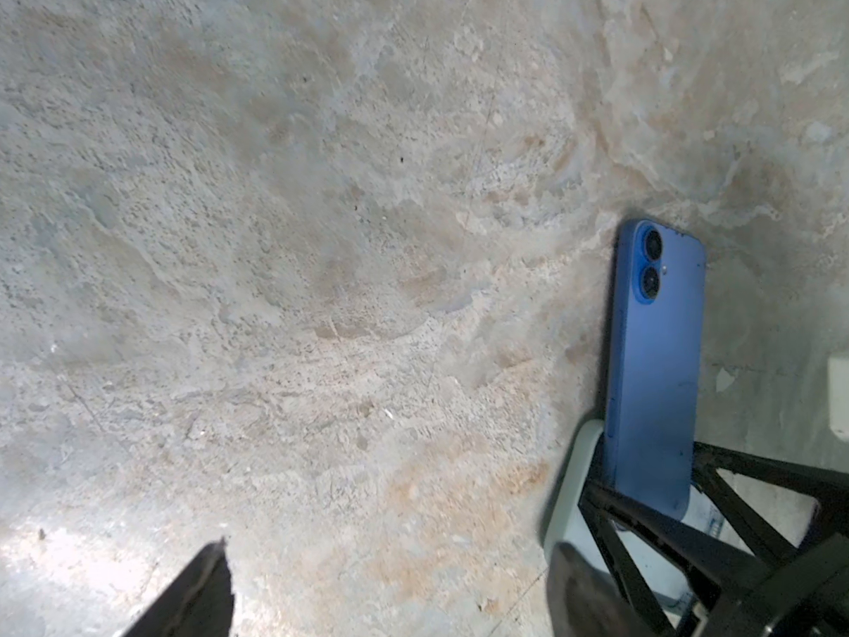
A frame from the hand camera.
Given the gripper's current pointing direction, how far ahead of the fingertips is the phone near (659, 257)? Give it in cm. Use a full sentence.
The phone near (659, 257) lies ahead of the gripper tips, along the gripper axis, by 16.2 centimetres.
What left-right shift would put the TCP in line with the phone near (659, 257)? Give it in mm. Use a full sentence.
The left/right displacement of the phone near (659, 257) relative to the tool tip is 144 millimetres right.
